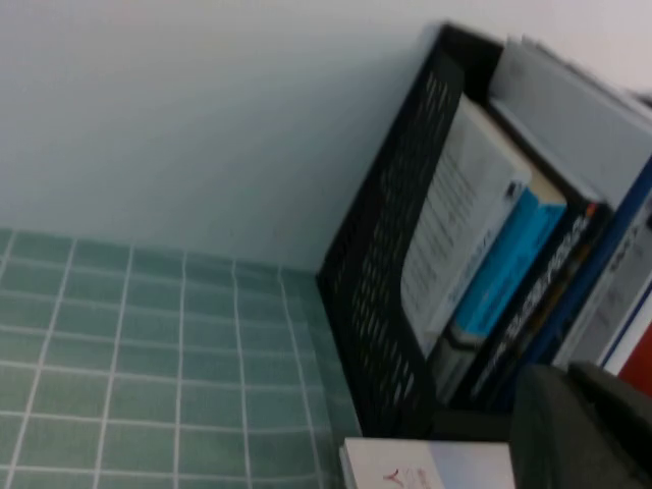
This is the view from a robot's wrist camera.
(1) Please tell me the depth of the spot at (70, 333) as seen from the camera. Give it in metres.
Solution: ~0.473 metres
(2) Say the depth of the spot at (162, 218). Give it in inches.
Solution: ~22.6 inches
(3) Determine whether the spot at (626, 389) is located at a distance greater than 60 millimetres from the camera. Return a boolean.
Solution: true
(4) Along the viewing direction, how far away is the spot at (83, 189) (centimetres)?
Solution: ~54.0 centimetres
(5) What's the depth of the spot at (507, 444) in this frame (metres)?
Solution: ~0.423 metres
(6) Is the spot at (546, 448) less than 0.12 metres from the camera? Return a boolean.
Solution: true
